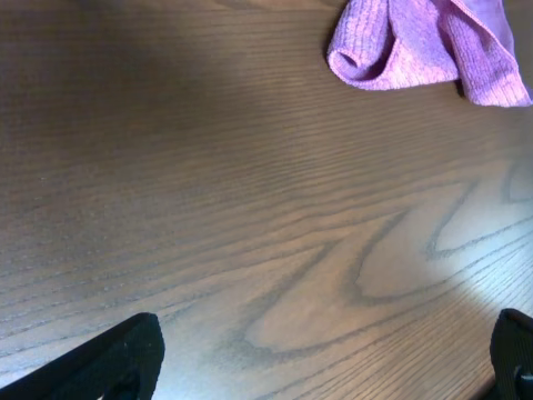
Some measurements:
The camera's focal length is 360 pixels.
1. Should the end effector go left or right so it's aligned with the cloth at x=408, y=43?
Right.
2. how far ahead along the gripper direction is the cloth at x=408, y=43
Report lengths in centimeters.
~26 centimeters.
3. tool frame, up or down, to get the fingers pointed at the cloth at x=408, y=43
Up.
